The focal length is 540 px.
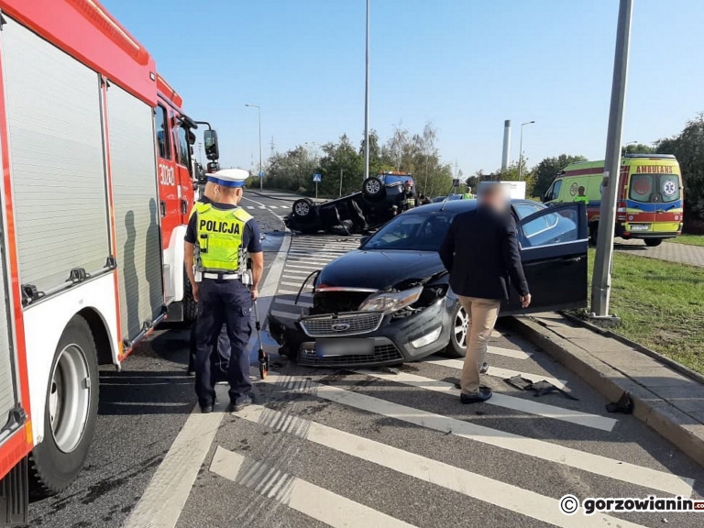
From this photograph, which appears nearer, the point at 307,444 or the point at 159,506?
the point at 159,506

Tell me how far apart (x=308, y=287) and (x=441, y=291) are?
460 cm

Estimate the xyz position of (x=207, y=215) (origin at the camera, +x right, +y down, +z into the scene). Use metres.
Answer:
(-1.07, -0.36, 4.00)

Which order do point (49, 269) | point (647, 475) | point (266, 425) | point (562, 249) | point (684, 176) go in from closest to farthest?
1. point (49, 269)
2. point (647, 475)
3. point (266, 425)
4. point (562, 249)
5. point (684, 176)

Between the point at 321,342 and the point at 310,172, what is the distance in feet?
215

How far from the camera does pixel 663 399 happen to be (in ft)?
13.5

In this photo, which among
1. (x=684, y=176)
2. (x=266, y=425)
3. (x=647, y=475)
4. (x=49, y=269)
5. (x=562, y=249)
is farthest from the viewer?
(x=684, y=176)

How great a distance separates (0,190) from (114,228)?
5.11 ft

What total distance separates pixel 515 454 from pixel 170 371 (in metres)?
3.27

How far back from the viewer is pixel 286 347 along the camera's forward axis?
17.4ft

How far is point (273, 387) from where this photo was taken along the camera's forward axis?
4.79m

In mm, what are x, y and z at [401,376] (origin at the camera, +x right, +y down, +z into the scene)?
(459, 1051, 5056)

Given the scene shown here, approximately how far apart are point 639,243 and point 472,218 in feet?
55.5

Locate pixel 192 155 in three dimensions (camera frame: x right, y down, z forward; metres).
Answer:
(-2.15, -1.46, 7.27)

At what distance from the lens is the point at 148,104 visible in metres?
4.98

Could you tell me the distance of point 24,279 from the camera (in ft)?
8.05

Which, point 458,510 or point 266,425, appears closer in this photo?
point 458,510

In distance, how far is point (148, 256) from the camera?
185 inches

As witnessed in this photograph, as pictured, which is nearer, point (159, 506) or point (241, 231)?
point (159, 506)

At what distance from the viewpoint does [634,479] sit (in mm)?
3226

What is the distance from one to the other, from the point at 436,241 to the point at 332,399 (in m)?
2.46

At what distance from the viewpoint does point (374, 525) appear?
277 centimetres

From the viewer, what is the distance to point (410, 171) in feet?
149
